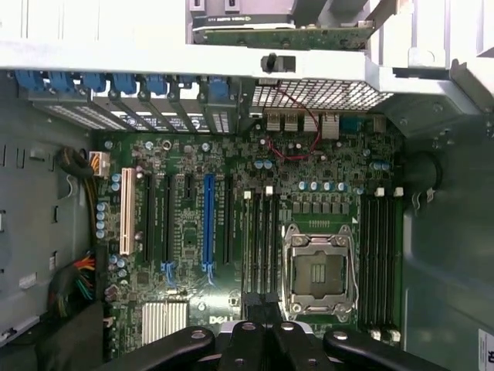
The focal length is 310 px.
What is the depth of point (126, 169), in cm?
30.5
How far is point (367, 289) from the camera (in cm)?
32.6
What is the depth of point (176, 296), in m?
0.320
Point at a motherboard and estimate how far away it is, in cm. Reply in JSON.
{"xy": [211, 220], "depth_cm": 31.5}
